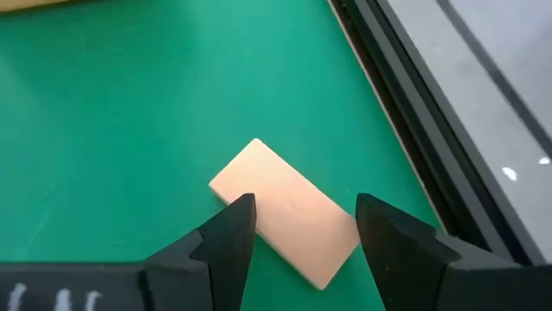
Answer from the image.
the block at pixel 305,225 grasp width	2.9 cm
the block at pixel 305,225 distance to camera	10.9 cm
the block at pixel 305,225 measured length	5.9 cm
